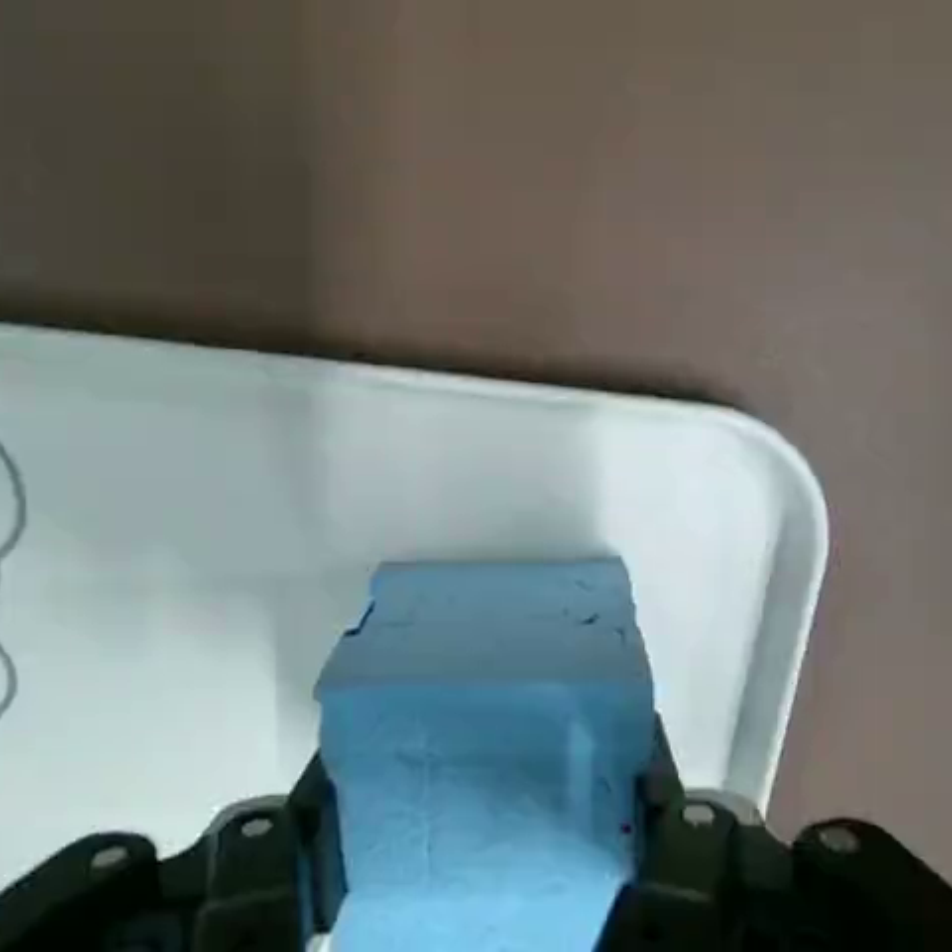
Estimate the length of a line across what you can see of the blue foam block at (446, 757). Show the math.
Real size ≈ 5.5 cm
Opposite edges: (323, 760), (652, 753)
Apparent size = √((652 - 323)² + (760 - 753)²) = 329 px
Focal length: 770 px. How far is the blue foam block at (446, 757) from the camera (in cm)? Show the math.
Distance from the camera = focal length · real size / apparent size = 770 · 5.5 / 329 = 12.9 cm
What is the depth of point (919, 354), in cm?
17.0
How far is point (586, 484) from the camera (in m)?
0.171
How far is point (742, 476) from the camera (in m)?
0.172
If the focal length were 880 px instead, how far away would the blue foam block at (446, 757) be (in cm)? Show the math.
Distance from the camera = focal length · real size / apparent size = 880 · 5.5 / 329 = 14.7 cm
